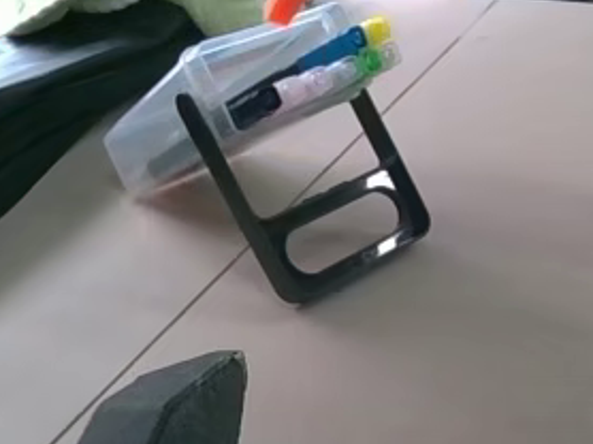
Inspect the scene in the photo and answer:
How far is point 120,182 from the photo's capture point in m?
0.435

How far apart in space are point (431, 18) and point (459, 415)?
0.400 meters

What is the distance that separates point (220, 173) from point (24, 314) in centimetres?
9.6

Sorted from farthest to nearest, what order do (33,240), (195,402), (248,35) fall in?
(33,240) > (248,35) > (195,402)

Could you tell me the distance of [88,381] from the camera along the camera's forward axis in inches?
11.97

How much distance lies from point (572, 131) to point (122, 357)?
0.264 meters

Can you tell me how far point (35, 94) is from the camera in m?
0.427

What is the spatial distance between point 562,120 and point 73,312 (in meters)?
0.272

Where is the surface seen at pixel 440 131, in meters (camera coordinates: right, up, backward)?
(0.077, 0.047, -0.457)

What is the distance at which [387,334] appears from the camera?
31.4 cm

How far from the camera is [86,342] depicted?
1.066 feet

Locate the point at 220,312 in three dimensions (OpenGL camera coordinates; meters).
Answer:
(-0.029, -0.036, -0.336)

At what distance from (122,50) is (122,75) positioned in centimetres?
1.3

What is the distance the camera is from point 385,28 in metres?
0.322

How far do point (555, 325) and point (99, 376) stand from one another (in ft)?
0.548

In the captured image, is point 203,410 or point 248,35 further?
point 248,35

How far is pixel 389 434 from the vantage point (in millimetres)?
265

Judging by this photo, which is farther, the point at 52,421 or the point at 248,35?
the point at 248,35

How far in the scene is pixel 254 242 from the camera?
333mm

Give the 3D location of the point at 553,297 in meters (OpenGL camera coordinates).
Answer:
(0.100, -0.030, -0.323)

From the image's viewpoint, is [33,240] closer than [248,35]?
No

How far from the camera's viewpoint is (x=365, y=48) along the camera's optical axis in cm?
32.2

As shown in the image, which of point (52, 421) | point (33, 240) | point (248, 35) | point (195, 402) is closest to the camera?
point (195, 402)
